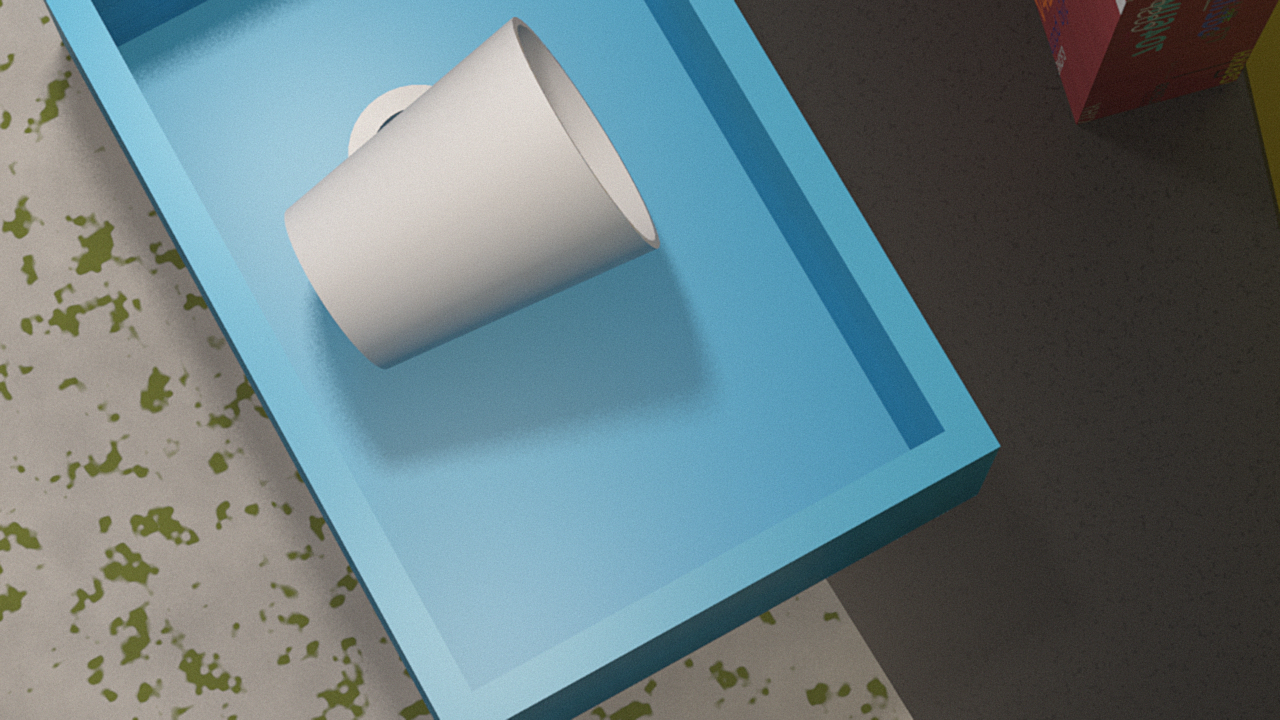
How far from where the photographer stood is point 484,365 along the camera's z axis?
47.66 inches

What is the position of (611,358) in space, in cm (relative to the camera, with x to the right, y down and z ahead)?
(-1.0, -0.1, 121.1)

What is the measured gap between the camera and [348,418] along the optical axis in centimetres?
120.6

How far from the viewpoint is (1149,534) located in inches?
47.27

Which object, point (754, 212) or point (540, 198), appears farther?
point (754, 212)

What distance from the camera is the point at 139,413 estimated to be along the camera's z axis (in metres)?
1.209

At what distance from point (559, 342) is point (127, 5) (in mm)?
189

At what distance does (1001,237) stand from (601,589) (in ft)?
0.617

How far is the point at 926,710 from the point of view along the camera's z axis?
46.67 inches

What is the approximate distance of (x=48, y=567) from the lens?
1196 millimetres

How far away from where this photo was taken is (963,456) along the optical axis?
1.130 meters

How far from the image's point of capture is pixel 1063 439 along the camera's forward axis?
3.966 ft

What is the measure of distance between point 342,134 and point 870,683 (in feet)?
0.874

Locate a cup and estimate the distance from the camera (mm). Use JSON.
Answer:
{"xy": [469, 205], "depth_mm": 1126}

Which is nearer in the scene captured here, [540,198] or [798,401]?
[540,198]

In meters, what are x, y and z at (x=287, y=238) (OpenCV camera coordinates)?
(-0.123, -0.042, 1.222)

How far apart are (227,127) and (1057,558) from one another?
1.070ft
